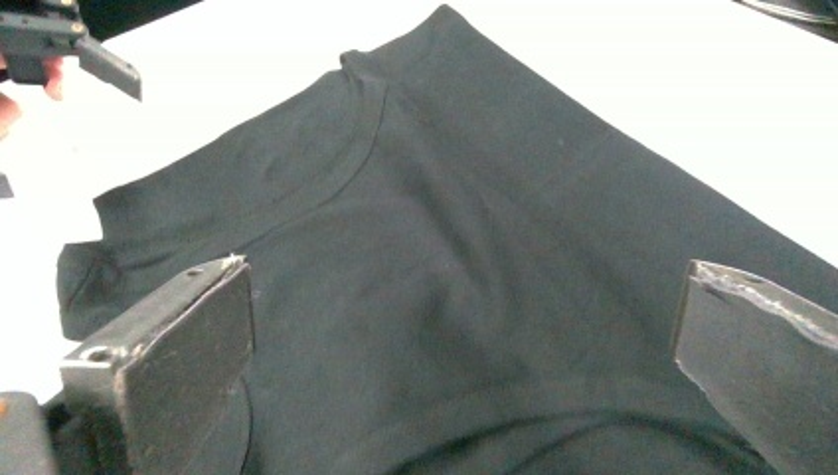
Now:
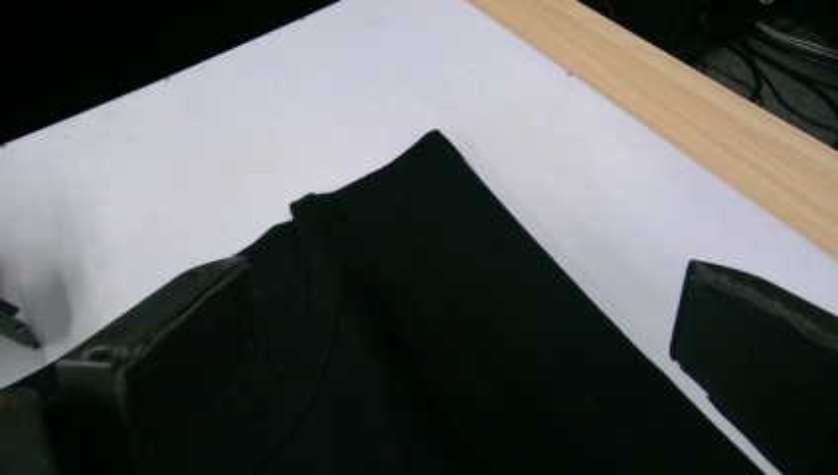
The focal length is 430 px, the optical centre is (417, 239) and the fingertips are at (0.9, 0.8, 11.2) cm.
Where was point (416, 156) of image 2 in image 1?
[433, 25]
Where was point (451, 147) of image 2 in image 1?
[462, 19]
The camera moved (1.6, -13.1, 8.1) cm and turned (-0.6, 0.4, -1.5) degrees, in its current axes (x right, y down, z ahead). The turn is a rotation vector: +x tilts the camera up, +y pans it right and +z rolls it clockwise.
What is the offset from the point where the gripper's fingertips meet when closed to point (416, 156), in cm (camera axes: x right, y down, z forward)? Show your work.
Same point in image 1: (433, 25)
Lens distortion: small
Corrected for the turn = (433, 25) rotated by (0.6, -0.4, 1.5) degrees = (436, 20)
Shift in y = 20 − 156 = -136 px
Pixels from centre = 20 − 239 = -219 px
Depth = (focal length × move down − pixels from centre × move ahead) ÷ shift = (430 × (-13.1) − (-219) × 8.1) ÷ (-136) = (-5633 − (-1773.9)) ÷ (-136) = -3859.1 ÷ (-136) = 28.4 cm
Right of the camera = (x − centre x) × depth ÷ focal length = (416 − 417) × 28.4 ÷ 430 = -0.1 cm
Down from the camera = (y − centre y) × depth ÷ focal length = (156 − 239) × 28.4 ÷ 430 = -5.5 cm
From the fingertips = (right, down, depth) − fingertips = (-0.1, -5.5, 28.4) − (0.9, 0.8, 11.2) = (-1.0, -6.3, 17.2) cm
Between the fingers? no
